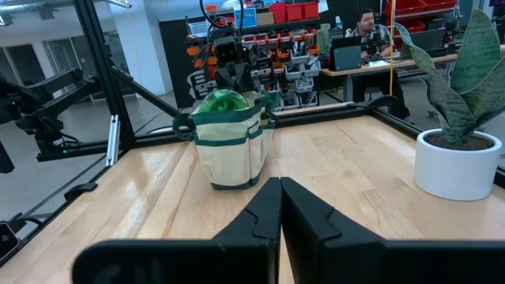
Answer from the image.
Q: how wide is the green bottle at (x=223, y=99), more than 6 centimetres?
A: no
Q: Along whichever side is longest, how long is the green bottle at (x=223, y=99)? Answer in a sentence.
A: The actual length of the green bottle at (x=223, y=99) is close to 7.2 centimetres.
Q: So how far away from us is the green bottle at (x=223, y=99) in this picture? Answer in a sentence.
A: Looking through the camera, the green bottle at (x=223, y=99) is about 42.8 centimetres away.
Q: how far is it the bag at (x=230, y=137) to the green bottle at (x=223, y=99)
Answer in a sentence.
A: The estimated distance from the green bottle at (x=223, y=99) to the bag at (x=230, y=137) is 6.6 centimetres.
